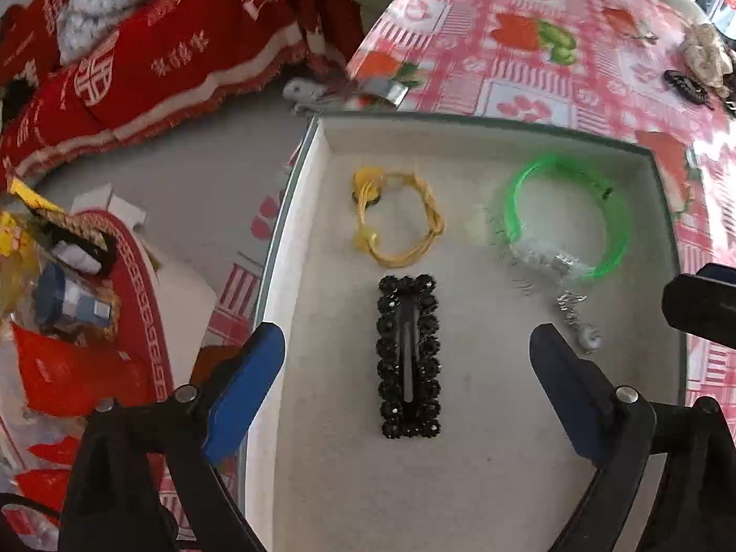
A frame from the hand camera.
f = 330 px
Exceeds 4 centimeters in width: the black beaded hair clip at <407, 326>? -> No
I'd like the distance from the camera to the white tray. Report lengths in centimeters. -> ~12.5 centimeters
